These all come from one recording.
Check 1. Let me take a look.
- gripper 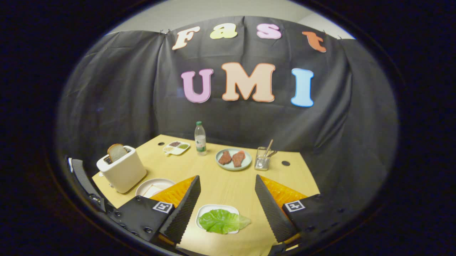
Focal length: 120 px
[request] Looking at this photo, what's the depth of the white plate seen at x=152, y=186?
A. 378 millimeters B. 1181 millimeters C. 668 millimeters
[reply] A
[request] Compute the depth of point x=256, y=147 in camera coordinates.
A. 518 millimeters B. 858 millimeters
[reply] B
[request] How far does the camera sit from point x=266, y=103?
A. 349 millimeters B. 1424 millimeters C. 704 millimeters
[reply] C
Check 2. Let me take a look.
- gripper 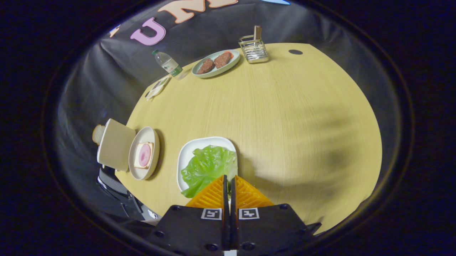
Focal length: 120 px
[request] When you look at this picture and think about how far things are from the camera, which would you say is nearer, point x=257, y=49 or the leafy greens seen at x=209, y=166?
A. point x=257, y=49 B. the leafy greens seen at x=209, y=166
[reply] B
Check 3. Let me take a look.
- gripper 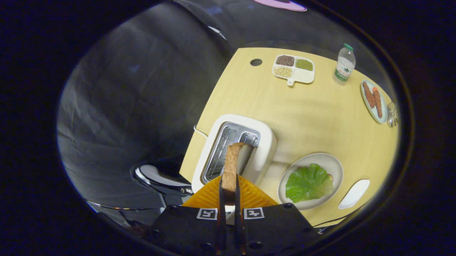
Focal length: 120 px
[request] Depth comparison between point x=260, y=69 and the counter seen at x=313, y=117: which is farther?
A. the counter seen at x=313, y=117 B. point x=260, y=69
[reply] B
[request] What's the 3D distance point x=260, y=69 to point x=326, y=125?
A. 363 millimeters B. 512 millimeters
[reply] A
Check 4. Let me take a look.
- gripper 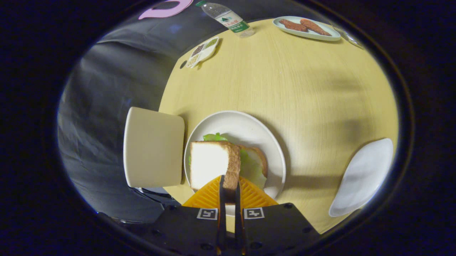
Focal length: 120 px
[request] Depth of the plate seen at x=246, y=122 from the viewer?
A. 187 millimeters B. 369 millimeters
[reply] A
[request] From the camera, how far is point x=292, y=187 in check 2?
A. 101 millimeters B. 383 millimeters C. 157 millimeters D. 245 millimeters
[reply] C
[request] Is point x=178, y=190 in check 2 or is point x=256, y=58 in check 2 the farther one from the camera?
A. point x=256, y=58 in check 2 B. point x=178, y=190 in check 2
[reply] A
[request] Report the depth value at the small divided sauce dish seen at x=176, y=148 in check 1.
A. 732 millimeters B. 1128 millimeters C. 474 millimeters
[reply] A
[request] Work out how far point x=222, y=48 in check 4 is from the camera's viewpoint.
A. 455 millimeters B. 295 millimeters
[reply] B
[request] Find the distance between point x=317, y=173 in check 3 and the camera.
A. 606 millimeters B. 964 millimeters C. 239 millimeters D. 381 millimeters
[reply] C
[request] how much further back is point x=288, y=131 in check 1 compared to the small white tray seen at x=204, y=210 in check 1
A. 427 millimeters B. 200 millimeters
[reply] A
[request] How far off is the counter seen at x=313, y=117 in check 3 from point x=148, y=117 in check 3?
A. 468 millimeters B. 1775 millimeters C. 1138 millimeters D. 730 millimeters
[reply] D
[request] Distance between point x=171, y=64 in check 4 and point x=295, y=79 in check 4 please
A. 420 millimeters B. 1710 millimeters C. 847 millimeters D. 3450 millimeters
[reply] C
